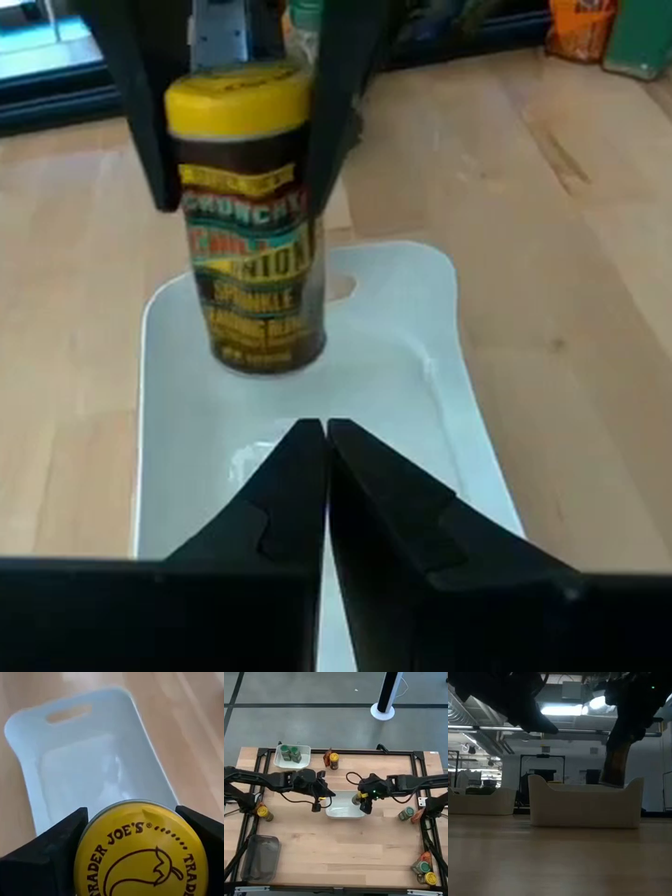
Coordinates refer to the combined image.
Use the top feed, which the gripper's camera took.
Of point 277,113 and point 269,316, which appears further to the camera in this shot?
point 269,316

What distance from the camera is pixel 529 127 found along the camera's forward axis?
1.534 feet

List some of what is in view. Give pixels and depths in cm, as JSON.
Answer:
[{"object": "tray floor", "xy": [397, 420], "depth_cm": 31.2}, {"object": "jar", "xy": [248, 221], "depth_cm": 18.8}]

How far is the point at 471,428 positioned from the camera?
10.36 inches

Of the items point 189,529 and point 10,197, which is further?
point 10,197

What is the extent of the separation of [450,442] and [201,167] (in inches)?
7.30

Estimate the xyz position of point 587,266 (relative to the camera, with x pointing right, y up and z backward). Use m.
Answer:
(0.145, 0.041, -0.378)

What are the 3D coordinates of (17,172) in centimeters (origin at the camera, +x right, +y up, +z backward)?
(-26.4, 13.7, -47.1)

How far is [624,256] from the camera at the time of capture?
0.381m

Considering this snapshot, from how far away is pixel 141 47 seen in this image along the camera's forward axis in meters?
0.176

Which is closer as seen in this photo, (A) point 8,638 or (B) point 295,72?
(A) point 8,638

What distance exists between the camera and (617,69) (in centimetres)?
50.4

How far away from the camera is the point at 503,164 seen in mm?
440

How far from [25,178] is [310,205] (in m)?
0.378

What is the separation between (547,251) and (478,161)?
96 mm

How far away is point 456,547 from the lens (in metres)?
0.064

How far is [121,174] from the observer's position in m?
0.461

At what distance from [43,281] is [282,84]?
28.9 cm
